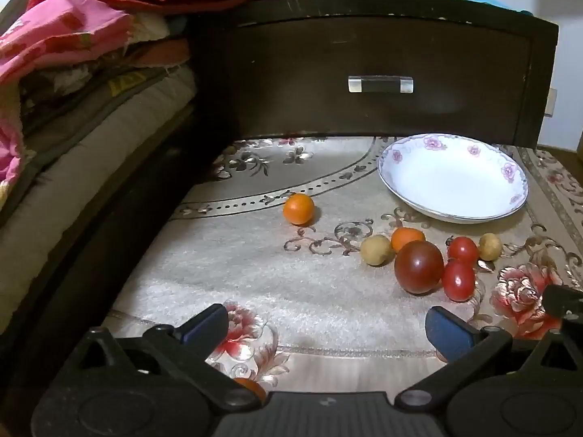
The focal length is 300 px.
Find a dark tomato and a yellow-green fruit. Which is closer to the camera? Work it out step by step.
Dark tomato: at (419, 261), depth ≈ 22.6 cm
Yellow-green fruit: at (376, 248), depth ≈ 25.9 cm
Compare the depths: 22.6 < 25.9
Answer: dark tomato
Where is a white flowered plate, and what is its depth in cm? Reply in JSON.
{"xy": [453, 178], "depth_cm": 34.8}
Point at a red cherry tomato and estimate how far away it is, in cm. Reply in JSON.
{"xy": [458, 279], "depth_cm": 22.4}
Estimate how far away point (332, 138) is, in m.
0.445
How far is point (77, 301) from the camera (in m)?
0.203
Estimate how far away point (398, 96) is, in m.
0.392
